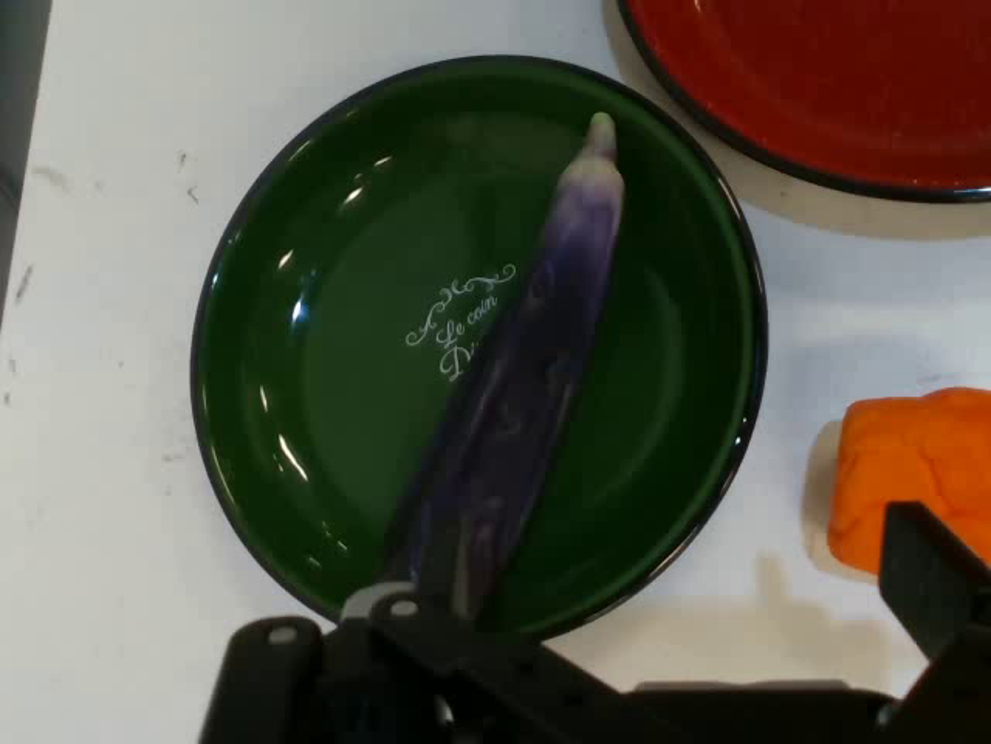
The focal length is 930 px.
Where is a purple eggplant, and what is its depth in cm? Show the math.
Location: (462, 512)
Endpoints: (483, 340), (578, 386)
Span in the image = √((578 − 483)² + (386 − 340)²) = 106 px
Actual span ≈ 3.9 cm
Depth = focal length × actual span / span in the image = 930 × 3.9 / 106 = 34.2 cm
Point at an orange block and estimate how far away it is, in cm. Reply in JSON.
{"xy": [906, 448], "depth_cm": 27.2}
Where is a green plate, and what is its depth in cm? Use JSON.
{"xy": [380, 244], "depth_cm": 39.7}
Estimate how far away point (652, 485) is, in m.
0.337
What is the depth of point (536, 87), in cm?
36.3
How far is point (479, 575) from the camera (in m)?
0.311
